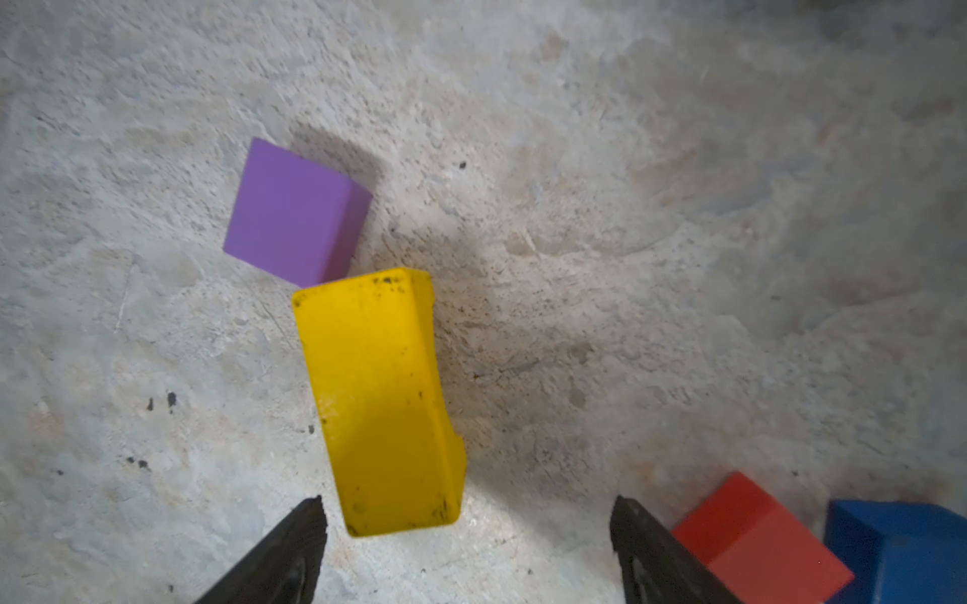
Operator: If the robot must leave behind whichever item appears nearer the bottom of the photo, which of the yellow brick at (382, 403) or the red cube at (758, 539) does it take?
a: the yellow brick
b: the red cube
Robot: a
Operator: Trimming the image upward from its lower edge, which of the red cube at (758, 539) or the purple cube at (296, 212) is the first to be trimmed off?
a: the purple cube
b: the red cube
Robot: b
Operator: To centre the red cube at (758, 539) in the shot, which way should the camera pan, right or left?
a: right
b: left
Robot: a
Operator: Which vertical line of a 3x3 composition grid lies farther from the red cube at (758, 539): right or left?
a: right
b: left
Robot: b
